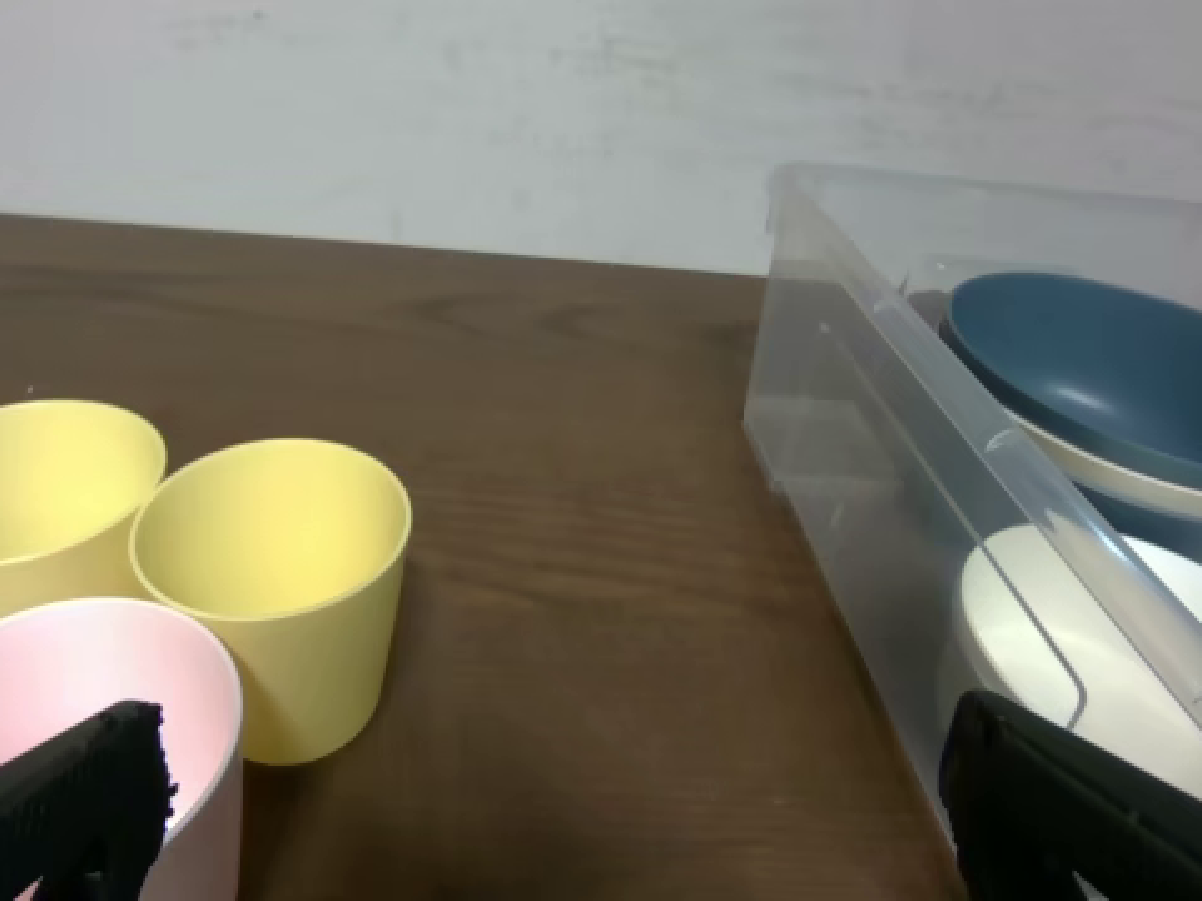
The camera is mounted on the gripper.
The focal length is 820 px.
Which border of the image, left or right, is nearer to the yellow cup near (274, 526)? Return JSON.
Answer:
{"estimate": "left"}
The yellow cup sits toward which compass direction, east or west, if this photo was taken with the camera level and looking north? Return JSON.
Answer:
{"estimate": "west"}
